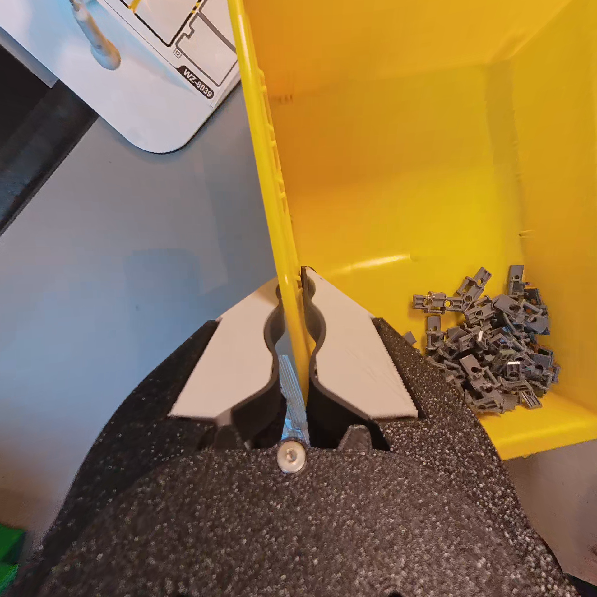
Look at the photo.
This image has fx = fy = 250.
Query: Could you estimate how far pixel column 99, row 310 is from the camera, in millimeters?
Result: Approximately 192 mm.
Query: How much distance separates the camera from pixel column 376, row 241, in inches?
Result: That's 7.8 in.
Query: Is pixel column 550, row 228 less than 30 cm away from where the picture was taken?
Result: yes
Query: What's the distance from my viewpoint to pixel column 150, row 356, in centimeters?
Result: I'd say 19.9 cm.
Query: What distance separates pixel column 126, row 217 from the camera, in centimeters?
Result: Close to 18.6 cm.
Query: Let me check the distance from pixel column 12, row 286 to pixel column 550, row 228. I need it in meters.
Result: Roughly 0.402 m.
